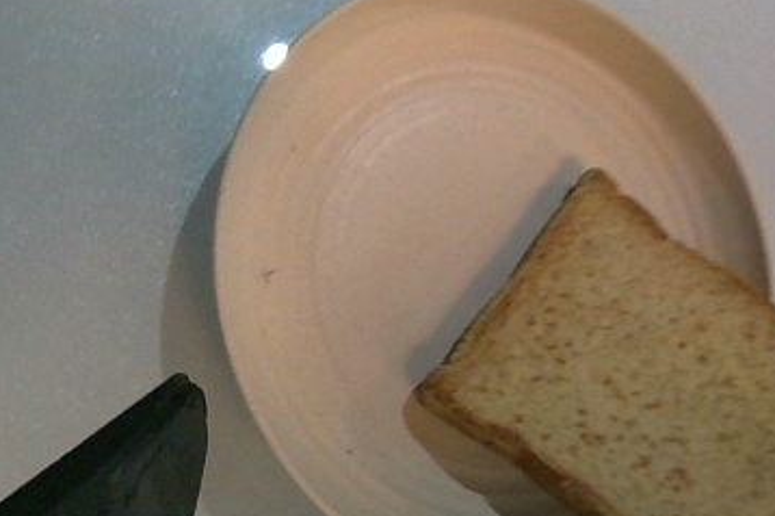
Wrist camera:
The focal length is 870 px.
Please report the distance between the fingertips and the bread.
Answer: 21.2 cm
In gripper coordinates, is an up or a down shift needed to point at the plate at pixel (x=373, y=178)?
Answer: Down
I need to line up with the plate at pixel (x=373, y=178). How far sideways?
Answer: Left: 4.7 cm
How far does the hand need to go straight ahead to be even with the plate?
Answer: 20.8 cm
